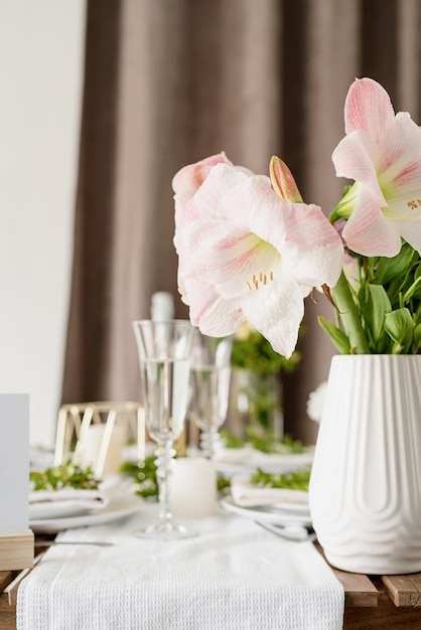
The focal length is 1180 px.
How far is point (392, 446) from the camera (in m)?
1.125
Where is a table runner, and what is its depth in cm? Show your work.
Position in the image: (180, 583)
Endpoints: (20, 586), (337, 583)
Size in pixels = √((337 − 20)² + (586 − 583)²) = 317 px
Physical size ≈ 29.0 cm
Depth = focal length × physical size / size in pixels = 1180 × 29.0 / 317 = 107.9 cm
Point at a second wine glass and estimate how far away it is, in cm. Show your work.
Position in the image: (165, 405)
Endpoints: (163, 322), (165, 539)
Size in pixels = √((165 − 163)² + (539 − 322)²) = 217 px
Physical size ≈ 24.2 cm
Depth = focal length × physical size / size in pixels = 1180 × 24.2 / 217 = 131.6 cm
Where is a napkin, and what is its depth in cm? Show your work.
Position in the image: (64, 502)
Endpoints: (29, 506), (108, 498)
Size in pixels = √((108 − 29)² + (506 − 498)²) = 79 px
Physical size ≈ 8.9 cm
Depth = focal length × physical size / size in pixels = 1180 × 8.9 / 79 = 132.9 cm
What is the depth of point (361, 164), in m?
1.055
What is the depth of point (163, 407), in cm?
130.4
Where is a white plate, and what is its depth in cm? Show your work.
Position in the image: (91, 518)
Endpoints: (32, 530), (141, 503)
Size in pixels = √((141 − 32)² + (530 − 503)²) = 112 px
Physical size ≈ 12.6 cm
Depth = focal length × physical size / size in pixels = 1180 × 12.6 / 112 = 132.8 cm
